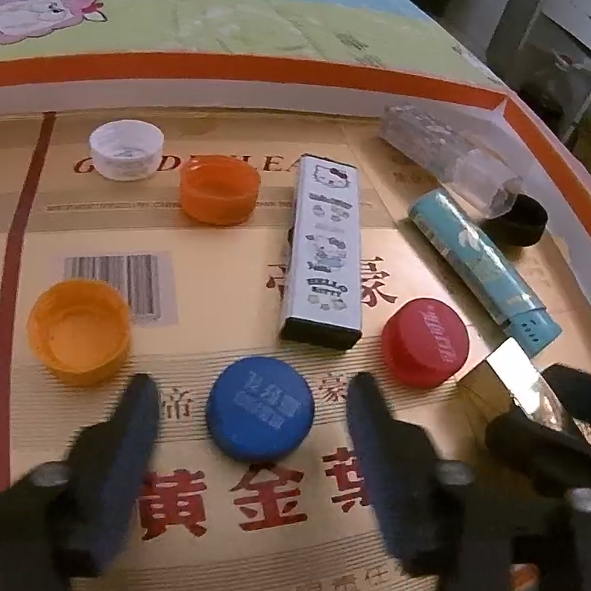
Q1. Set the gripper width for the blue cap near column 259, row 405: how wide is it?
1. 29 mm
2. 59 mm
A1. 1

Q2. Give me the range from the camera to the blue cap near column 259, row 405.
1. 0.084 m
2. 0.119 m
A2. 2

